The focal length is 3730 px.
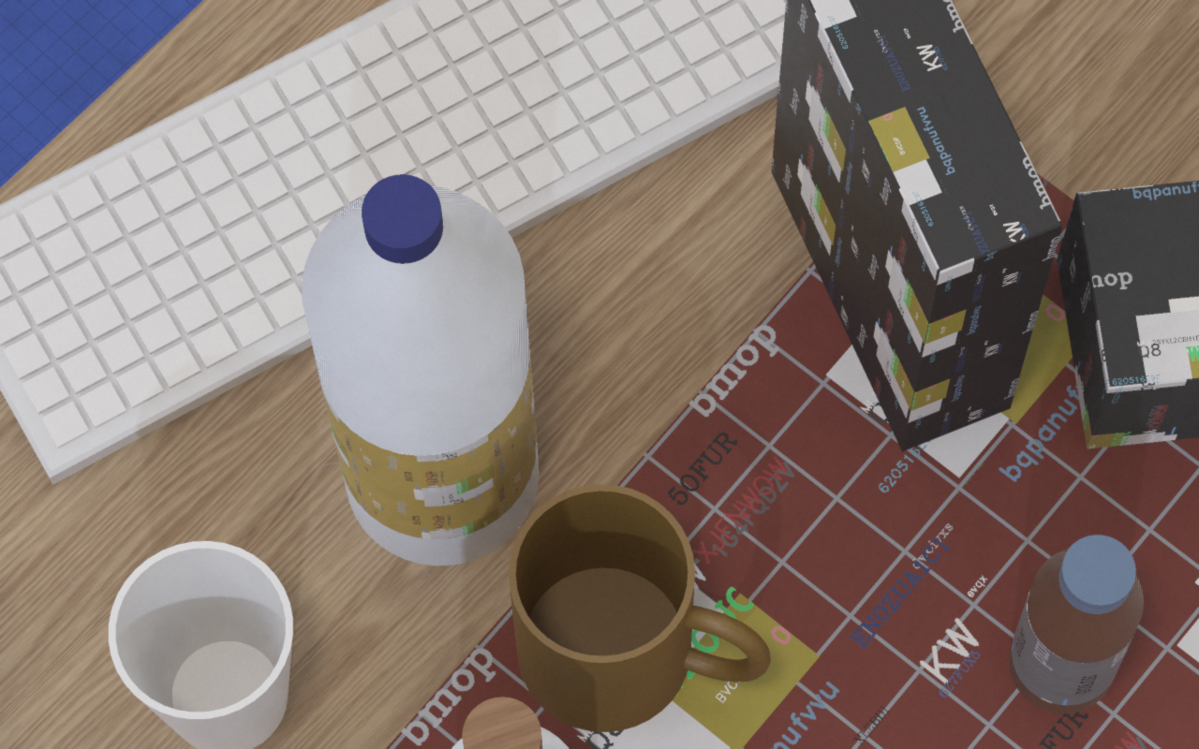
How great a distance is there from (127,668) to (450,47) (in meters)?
0.354

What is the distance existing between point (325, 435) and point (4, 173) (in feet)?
3.050

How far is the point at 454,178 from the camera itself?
5.638 ft

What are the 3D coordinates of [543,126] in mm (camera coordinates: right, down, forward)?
(-26, -115, 1727)

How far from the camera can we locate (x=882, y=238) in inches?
61.27

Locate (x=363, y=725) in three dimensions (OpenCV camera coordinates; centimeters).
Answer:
(-10.4, 15.5, 164.8)

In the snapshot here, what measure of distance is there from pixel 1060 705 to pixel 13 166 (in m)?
1.148

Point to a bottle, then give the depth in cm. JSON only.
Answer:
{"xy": [1076, 625], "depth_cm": 154.2}

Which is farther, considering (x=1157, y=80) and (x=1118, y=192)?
(x=1157, y=80)

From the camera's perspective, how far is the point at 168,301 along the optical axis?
5.583 feet

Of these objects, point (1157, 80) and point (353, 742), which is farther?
point (1157, 80)

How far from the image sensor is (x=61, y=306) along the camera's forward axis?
1699mm

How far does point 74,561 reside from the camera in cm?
167.5

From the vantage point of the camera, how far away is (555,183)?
1.721 m

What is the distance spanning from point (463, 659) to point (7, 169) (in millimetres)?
1007

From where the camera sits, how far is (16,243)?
1710 mm

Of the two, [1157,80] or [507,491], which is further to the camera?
[1157,80]

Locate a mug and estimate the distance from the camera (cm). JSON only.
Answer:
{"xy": [612, 603], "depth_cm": 166.1}

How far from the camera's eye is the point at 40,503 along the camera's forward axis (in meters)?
1.685
